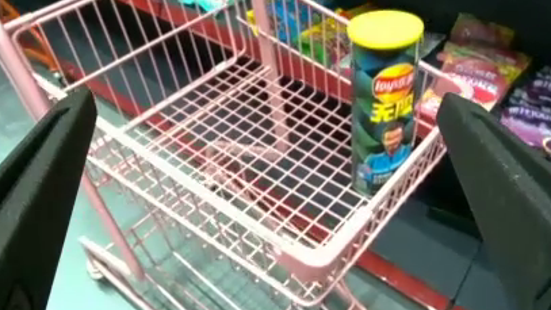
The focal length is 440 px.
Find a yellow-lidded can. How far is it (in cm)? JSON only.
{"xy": [386, 31], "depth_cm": 41.9}
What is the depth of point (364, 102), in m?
0.457
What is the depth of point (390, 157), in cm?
49.0
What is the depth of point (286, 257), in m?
0.360
